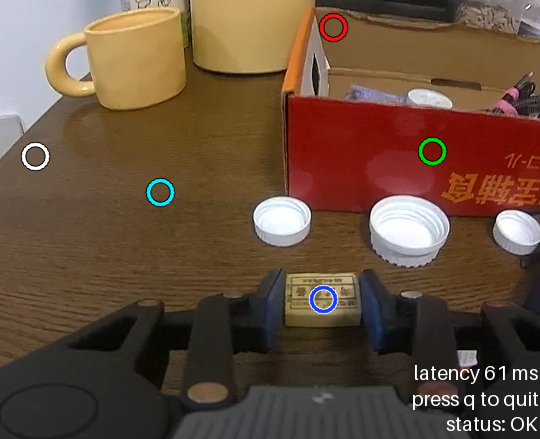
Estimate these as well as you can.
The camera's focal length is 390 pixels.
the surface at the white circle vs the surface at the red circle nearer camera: The surface at the white circle.
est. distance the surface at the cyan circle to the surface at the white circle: 14 centimeters.
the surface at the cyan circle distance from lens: 24 centimeters.
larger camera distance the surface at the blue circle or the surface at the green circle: The surface at the green circle.
